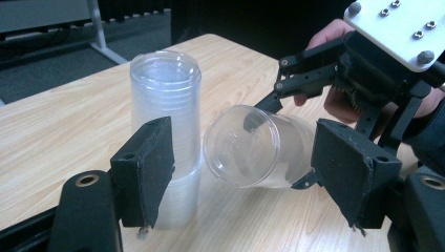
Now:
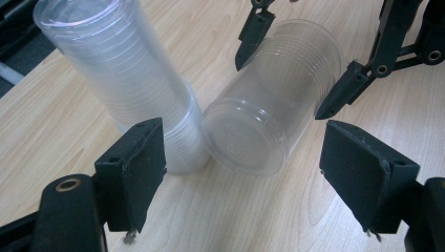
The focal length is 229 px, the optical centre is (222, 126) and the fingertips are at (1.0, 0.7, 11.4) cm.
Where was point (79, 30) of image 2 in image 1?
[156, 85]
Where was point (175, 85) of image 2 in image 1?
[194, 146]
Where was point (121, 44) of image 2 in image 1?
[176, 103]
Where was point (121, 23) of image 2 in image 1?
[184, 91]
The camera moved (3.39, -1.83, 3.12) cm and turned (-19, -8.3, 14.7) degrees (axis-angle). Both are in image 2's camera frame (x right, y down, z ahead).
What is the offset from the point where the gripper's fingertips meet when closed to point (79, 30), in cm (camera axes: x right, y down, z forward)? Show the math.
Same point in image 1: (156, 85)
Lens distortion: small
Corrected for the turn = (156, 85) rotated by (19, 8.3, -14.7) degrees = (167, 19)
Parallax in x = 167 - 79 = 88 px
Pixels from centre = 167 - 222 = -55 px
Depth = (focal length * move right - pixels from centre * move ahead) / parallax = (229 * 3.39 - (-55) * 3.12) / 88 = (776.31 - (-171.6)) / 88 = 947.91 / 88 = 10.8 cm
Right of the camera = (x - centre x) * depth / focal length = (79 - 222) * 10.8 / 229 = -6.7 cm
Down from the camera = (y - centre y) * depth / focal length = (30 - 126) * 10.8 / 229 = -4.5 cm
Offset = (right, down, depth) - fingertips = (-6.7, -4.5, 10.8) - (1.0, 0.7, 11.4) = (-7.7, -5.2, -0.6) cm
Between the fingers? no
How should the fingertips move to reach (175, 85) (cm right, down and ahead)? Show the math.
Same point in image 1: (194, 146)
Lens distortion: small
Corrected for the turn = (194, 146) rotated by (19, 8.3, -14.7) degrees = (223, 72)
Parallax in x = 223 - 175 = 48 px
Pixels from centre = 223 - 222 = 1 px
Depth = (focal length * move right - pixels from centre * move ahead) / parallax = (229 * 3.39 - 1 * 3.12) / 48 = (776.31 - 3.12) / 48 = 773.19 / 48 = 16.1 cm
Right of the camera = (x - centre x) * depth / focal length = (175 - 222) * 16.1 / 229 = -3.3 cm
Down from the camera = (y - centre y) * depth / focal length = (85 - 126) * 16.1 / 229 = -2.9 cm
Offset = (right, down, depth) - fingertips = (-3.3, -2.9, 16.1) - (1.0, 0.7, 11.4) = (-4.3, -3.6, 4.7) cm
Between the fingers? no
